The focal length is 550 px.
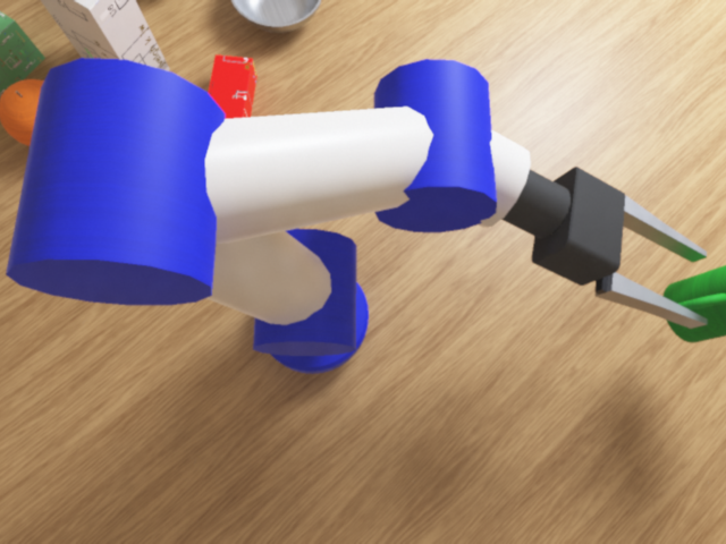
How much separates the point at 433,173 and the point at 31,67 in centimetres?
63.6

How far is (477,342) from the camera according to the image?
2.204ft

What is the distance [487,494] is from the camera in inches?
24.56

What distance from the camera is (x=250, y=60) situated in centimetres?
73.0

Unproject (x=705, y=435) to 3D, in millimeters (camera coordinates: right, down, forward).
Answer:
(415, 199, 645)

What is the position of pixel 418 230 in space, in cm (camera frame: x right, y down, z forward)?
(4.9, -3.6, 48.3)

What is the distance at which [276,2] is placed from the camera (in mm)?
798

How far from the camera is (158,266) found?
0.27 metres

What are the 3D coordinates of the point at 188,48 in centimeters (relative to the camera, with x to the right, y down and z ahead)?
(-23.8, -30.8, 77.8)

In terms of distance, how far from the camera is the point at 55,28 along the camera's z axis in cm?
78.1

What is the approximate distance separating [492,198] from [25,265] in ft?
0.98

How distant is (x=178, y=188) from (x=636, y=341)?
1.966 ft

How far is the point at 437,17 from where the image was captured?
80.3 cm

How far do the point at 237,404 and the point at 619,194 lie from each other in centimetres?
46.6

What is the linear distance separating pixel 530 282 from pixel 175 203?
514mm

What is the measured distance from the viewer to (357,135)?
1.217ft

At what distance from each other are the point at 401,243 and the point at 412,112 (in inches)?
11.99

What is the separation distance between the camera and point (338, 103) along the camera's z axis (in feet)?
2.49
